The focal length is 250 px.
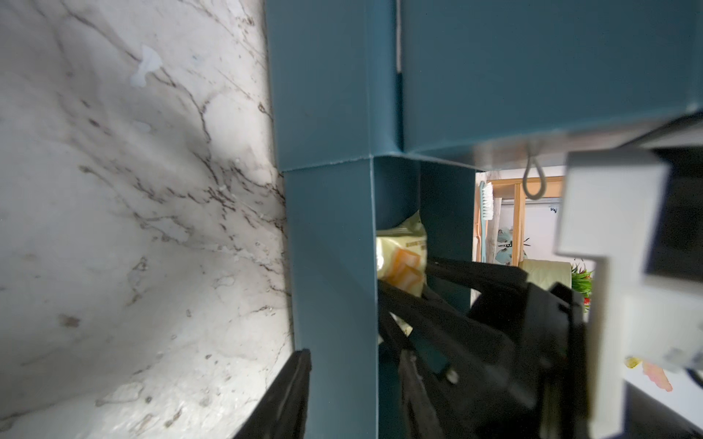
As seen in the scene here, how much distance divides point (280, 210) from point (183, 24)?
0.085 meters

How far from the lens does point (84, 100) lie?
0.081 m

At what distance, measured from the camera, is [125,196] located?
0.292 feet

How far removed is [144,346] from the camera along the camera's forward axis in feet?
0.310

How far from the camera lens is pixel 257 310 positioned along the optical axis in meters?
0.132

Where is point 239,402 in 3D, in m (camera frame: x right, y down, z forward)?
(-0.059, 0.086, 0.126)

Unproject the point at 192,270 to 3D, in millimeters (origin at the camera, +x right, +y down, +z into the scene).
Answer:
(-71, 19, 107)

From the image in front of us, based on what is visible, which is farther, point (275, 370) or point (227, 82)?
point (275, 370)

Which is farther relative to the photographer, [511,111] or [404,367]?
[404,367]

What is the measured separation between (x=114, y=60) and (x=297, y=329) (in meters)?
0.132

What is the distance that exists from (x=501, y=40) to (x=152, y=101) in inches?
4.70

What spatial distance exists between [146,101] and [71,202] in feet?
0.136

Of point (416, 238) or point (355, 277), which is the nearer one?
point (355, 277)

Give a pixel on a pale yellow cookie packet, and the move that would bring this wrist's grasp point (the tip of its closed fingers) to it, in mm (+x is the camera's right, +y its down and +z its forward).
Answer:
[403, 262], offset (31, -28, 61)

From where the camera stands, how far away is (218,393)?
0.117 meters

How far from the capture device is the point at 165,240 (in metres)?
0.099

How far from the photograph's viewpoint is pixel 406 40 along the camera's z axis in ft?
0.262

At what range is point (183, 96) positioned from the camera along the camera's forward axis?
102 mm
